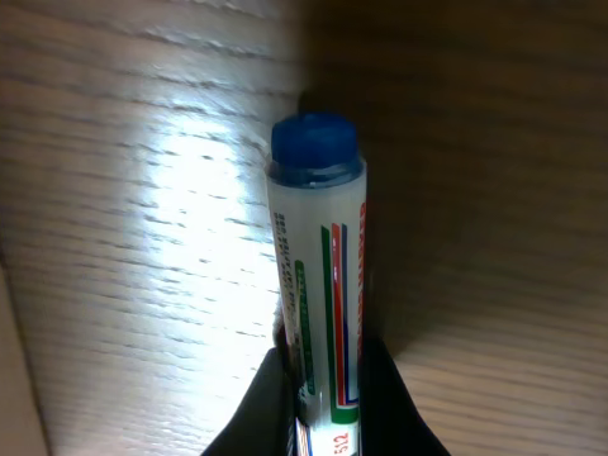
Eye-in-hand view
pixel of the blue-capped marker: (321, 241)
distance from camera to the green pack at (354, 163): Not found.
